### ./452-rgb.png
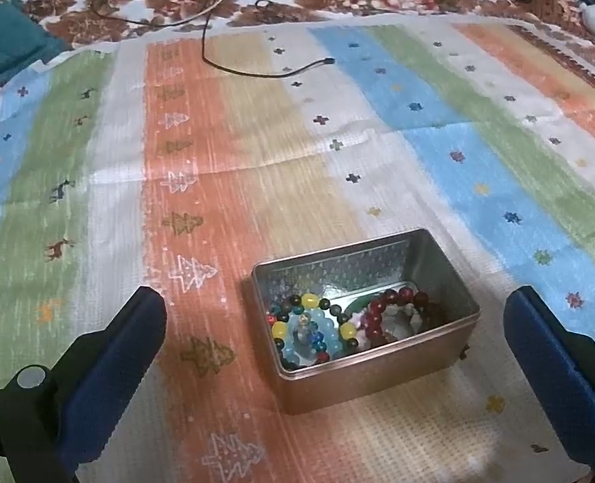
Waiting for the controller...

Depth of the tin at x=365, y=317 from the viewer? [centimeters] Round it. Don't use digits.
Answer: Thirty-three centimetres
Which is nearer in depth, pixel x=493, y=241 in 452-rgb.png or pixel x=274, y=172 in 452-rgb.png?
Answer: Pixel x=493, y=241 in 452-rgb.png
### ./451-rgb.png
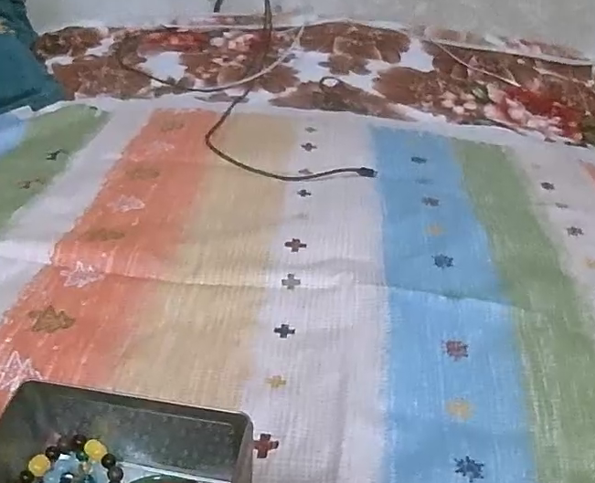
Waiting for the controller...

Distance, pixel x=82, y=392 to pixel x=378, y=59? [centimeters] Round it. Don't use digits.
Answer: Eighty-six centimetres
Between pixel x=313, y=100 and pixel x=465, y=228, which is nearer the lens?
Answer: Pixel x=465, y=228
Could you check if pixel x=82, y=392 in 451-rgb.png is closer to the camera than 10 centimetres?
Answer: Nope
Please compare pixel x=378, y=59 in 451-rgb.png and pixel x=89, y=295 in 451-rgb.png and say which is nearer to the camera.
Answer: Pixel x=89, y=295 in 451-rgb.png
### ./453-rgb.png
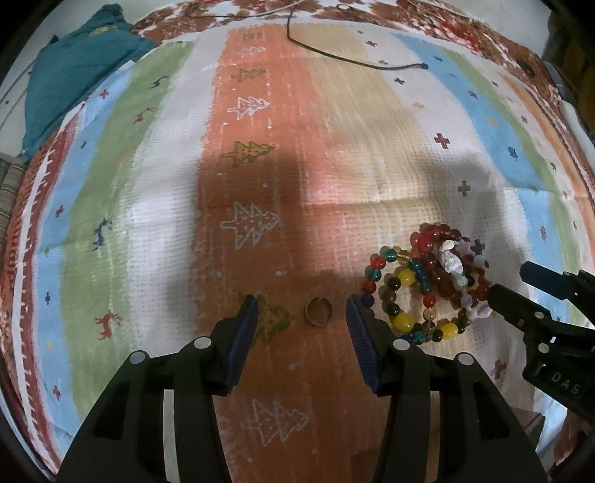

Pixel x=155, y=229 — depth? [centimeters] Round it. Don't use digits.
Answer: Fifteen centimetres
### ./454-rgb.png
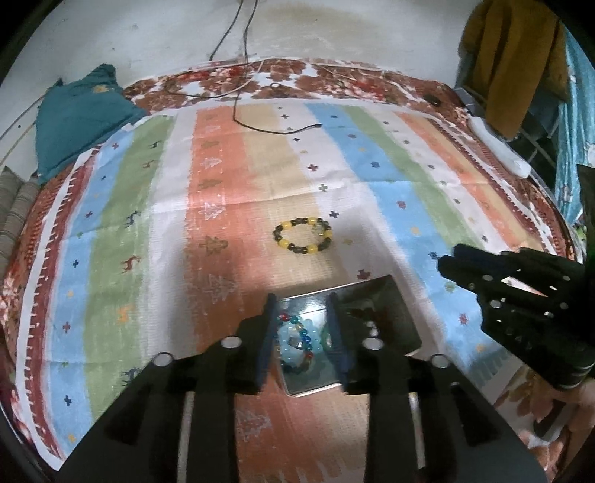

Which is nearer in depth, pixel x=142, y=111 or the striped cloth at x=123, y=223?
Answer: The striped cloth at x=123, y=223
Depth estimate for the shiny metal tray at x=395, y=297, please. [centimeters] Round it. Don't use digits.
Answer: Twenty-three centimetres
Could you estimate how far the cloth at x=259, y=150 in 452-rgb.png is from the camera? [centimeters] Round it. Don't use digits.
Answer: Forty-nine centimetres
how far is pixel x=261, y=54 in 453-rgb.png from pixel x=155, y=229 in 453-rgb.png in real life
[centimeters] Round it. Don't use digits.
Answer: Twenty-seven centimetres
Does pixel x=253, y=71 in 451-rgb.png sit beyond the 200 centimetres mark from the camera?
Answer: Nope
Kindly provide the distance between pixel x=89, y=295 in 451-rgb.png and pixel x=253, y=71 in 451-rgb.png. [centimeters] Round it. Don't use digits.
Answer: Sixty-one centimetres
